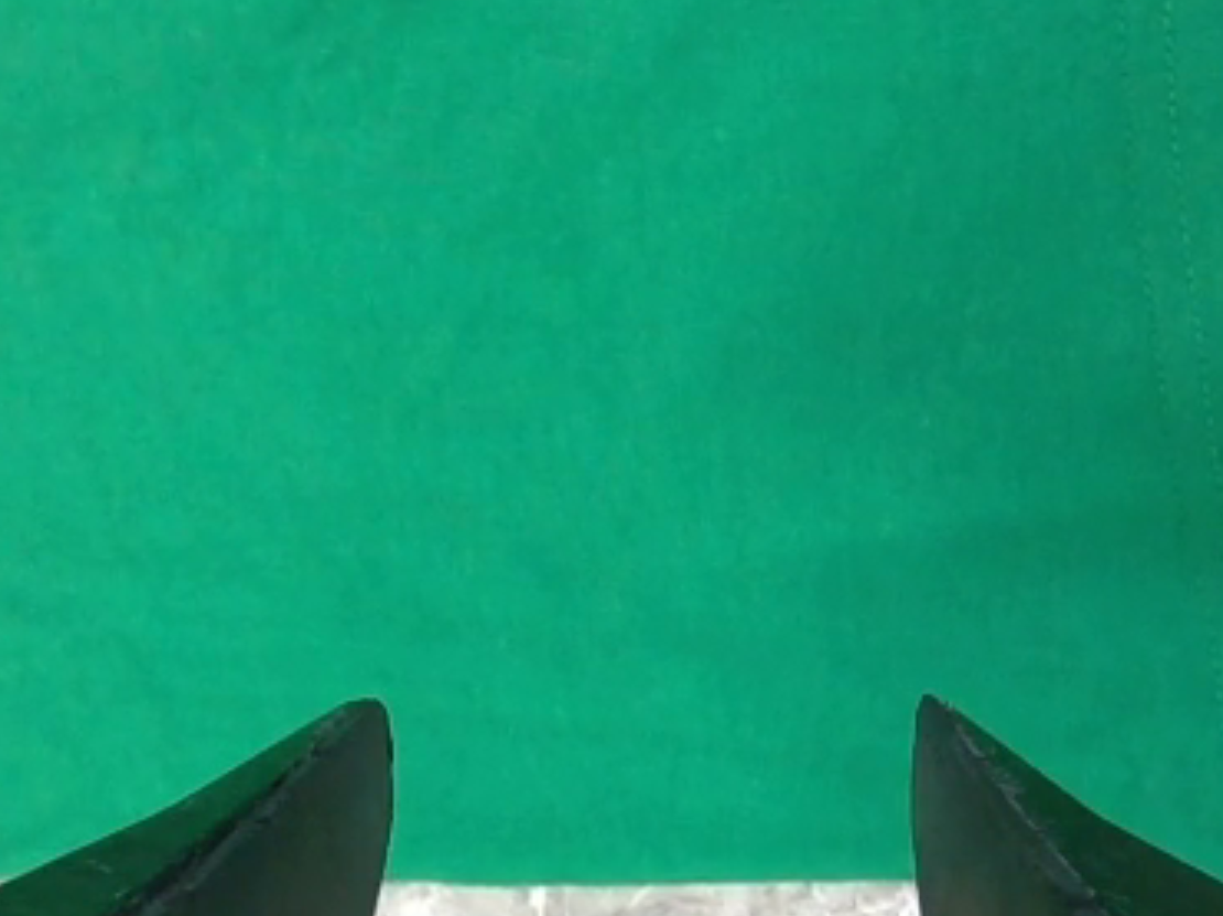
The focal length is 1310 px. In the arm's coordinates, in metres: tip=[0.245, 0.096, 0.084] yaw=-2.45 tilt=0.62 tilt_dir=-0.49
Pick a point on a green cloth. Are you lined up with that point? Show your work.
Green cloth: at (646, 286)
Where the gripper would land if it went straight down: (783, 551)
Offset right in the picture ≈ -0.023 m
Offset up in the picture ≈ 0.043 m
Picture right, in the arm's axes = (cos(yaw), sin(yaw)) = (cos(-2.45), sin(-2.45)) = (-0.770, -0.638)
Picture up, in the arm's axes = (-sin(yaw), cos(yaw)) = (0.638, -0.770)
Move = offset right * picture right + offset up * picture up = -0.023 * (-0.770, -0.638) + 0.043 * (0.638, -0.770) = (0.045, -0.018) m
Goal = tip + move = (0.245, 0.096) + (0.045, -0.018) = (0.290, 0.078) m
Distance to move = sqrt(0.045^2 + (-0.018)^2) = 0.048 m
Lined up (within 0.02 m)? 0.048 >= 0.02, so no
